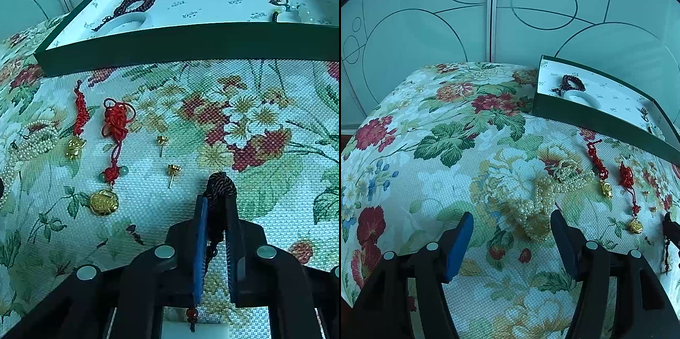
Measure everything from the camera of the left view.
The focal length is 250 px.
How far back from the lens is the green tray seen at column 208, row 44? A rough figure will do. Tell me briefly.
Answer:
Depth: 18 cm.
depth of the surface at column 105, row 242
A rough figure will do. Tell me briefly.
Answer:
14 cm or so.
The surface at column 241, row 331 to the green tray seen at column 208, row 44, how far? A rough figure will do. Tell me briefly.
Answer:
Estimated: 20 cm.
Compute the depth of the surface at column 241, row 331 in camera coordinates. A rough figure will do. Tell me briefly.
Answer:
10 cm.
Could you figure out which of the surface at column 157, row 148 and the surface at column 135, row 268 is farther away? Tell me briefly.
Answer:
The surface at column 157, row 148 is deeper.
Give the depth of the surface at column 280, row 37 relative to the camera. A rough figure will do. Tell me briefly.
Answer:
I'd estimate 16 cm.
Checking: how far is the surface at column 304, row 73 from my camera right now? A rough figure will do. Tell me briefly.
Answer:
16 cm or so.
